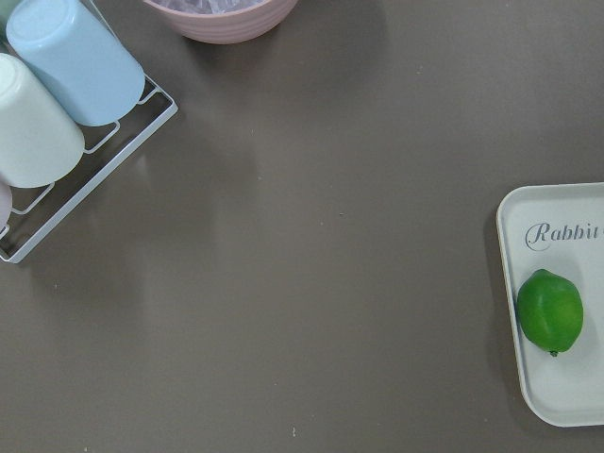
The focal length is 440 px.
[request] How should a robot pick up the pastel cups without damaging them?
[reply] Grip one cup at a time gently around its sides and lift it clear of the rack before moving it away.
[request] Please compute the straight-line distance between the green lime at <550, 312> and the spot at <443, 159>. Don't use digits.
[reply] seventeen centimetres
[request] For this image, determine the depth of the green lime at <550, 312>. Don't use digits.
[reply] thirty-seven centimetres
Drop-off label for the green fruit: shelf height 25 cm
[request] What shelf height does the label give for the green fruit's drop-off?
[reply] The label gives a shelf height of 25 cm.
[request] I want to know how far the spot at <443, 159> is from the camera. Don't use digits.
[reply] forty-four centimetres
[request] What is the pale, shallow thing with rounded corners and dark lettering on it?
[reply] A white tray
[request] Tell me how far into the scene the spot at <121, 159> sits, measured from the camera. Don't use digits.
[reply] forty-four centimetres
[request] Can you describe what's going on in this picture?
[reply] A mostly bare grey-brown tabletop is seen from above. Pastel cups lie in a white wire rack at the upper left, and part of a pink bowl shows at the top. On the right, a green fruit sits on a white tray with writing on it.
